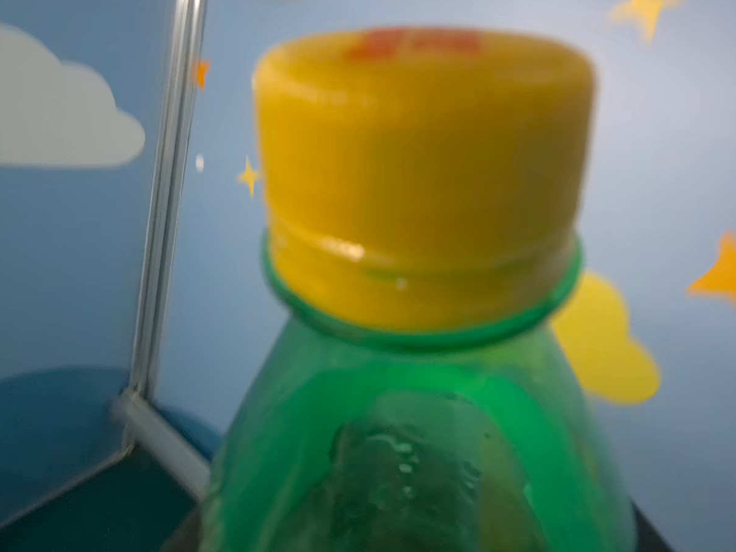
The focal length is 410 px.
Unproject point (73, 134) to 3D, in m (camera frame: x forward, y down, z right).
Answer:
(0.598, -0.192, -0.414)

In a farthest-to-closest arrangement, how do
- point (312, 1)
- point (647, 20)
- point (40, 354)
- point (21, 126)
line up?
point (40, 354)
point (21, 126)
point (312, 1)
point (647, 20)

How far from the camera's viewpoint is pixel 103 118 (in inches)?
24.40

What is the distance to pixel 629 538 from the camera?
0.065m

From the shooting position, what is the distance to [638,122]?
0.347 meters

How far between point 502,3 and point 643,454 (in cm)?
44.2

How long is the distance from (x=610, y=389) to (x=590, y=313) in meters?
0.073

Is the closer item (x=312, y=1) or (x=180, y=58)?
(x=312, y=1)

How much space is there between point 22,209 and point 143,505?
500 millimetres

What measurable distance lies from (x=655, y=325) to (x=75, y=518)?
0.883 m

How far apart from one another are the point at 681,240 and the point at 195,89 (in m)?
0.664

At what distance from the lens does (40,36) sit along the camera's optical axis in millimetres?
528

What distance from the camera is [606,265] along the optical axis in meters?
0.388

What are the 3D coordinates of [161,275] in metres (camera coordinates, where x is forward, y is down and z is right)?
(0.753, -0.009, -0.354)

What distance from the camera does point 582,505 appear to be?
2.85 inches

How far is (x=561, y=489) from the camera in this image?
78 mm

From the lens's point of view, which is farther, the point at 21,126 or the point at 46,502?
the point at 46,502

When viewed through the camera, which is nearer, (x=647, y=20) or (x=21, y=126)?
(x=647, y=20)

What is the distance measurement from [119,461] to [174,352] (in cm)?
24.5

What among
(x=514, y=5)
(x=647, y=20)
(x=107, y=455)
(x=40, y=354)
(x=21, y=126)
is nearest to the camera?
(x=647, y=20)

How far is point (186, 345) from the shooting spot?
756 mm

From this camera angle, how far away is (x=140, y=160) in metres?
0.682

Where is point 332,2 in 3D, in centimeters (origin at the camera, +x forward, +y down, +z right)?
(48.6, -32.4, -4.4)
